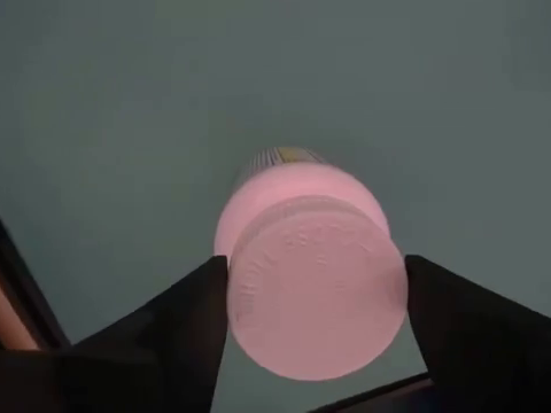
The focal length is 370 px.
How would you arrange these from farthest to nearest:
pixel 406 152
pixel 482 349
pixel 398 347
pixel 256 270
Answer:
pixel 398 347, pixel 406 152, pixel 256 270, pixel 482 349

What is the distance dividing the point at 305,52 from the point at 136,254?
0.495ft

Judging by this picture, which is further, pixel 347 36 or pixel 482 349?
pixel 347 36

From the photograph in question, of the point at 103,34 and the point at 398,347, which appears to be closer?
the point at 103,34

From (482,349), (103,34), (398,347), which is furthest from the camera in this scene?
(398,347)

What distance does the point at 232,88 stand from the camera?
20.4cm

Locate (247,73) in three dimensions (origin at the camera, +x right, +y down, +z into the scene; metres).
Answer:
(-0.015, -0.072, 0.203)

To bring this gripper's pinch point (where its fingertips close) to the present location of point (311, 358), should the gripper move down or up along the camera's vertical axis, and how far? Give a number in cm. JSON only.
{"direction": "down", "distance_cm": 2.1}

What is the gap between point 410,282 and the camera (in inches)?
3.81

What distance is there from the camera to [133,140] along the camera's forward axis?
206 millimetres

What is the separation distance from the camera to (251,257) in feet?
0.30

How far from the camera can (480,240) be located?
236 millimetres

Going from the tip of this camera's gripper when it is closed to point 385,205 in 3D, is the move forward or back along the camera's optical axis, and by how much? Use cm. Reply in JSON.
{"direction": "forward", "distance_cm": 11.7}

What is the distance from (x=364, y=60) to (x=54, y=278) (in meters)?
0.22

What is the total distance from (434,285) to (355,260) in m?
0.02

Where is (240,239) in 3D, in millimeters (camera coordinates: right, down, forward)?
(-9, 8, 96)

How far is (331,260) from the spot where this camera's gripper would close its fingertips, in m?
0.02

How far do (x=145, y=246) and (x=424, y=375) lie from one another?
212 mm

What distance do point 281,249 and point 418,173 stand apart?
0.16 metres

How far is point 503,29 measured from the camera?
8.13 inches

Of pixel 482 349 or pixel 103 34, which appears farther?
pixel 103 34

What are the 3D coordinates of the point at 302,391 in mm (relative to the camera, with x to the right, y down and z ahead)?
(19, 127, 252)

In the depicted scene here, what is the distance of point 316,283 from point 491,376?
1.65 inches

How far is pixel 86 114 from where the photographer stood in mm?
202

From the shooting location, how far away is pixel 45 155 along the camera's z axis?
0.20 metres

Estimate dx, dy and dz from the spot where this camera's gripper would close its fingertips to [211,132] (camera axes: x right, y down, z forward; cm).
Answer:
(-4.8, -6.1, 9.9)

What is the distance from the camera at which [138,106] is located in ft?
0.67
